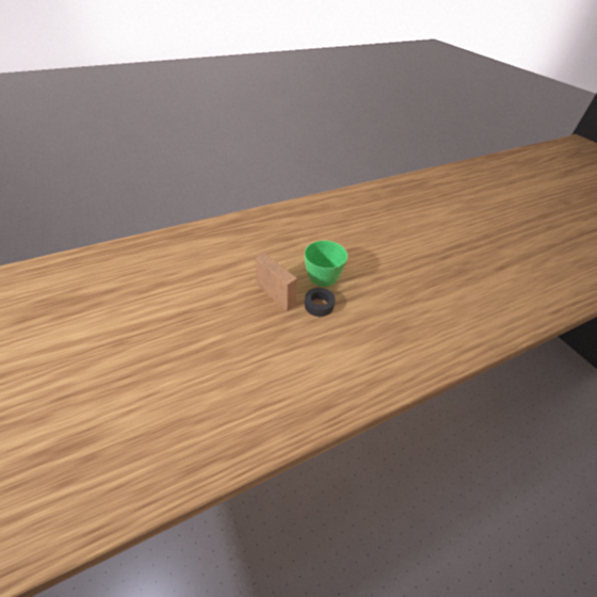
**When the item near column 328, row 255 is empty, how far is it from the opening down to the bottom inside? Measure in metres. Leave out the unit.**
0.050

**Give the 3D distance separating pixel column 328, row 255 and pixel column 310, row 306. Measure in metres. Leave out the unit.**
0.133

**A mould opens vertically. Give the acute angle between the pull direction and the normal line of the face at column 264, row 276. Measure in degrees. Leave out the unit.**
90

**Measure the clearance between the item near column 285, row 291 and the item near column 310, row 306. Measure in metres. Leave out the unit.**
0.014

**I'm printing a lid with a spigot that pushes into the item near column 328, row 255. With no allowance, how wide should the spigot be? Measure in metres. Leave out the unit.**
0.076

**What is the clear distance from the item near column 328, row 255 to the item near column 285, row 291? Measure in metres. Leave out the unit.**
0.051

